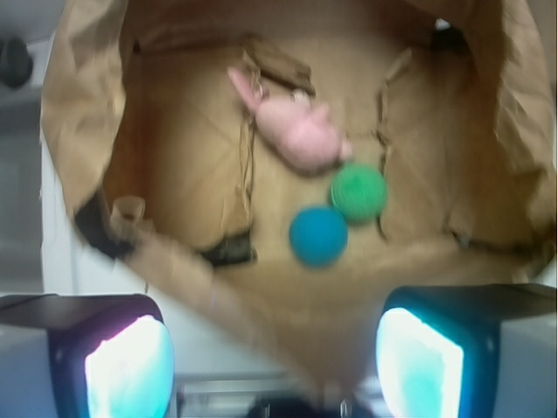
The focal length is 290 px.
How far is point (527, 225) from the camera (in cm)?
13.3
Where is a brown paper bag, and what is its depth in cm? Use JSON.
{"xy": [146, 122], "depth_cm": 22.1}
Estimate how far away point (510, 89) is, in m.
0.13
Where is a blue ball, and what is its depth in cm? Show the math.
Pixel: (318, 234)
Opposite edges: (318, 206), (318, 266)
Size in pixels = 266 - 206 = 60 px
True size ≈ 4.1 cm
Depth = focal length * true size / size in pixels = 290 * 4.1 / 60 = 19.8 cm
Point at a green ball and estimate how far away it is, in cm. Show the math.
Pixel: (359, 187)
Opposite edges: (358, 164), (358, 222)
Size in pixels = 222 - 164 = 58 px
True size ≈ 4.1 cm
Depth = focal length * true size / size in pixels = 290 * 4.1 / 58 = 20.5 cm
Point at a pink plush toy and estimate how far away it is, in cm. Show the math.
Pixel: (297, 130)
Opposite edges: (260, 130), (309, 101)
Size in pixels = sqrt((309 - 260)^2 + (130 - 101)^2) = 57 px
True size ≈ 3.9 cm
Depth = focal length * true size / size in pixels = 290 * 3.9 / 57 = 19.8 cm
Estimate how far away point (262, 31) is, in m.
0.22
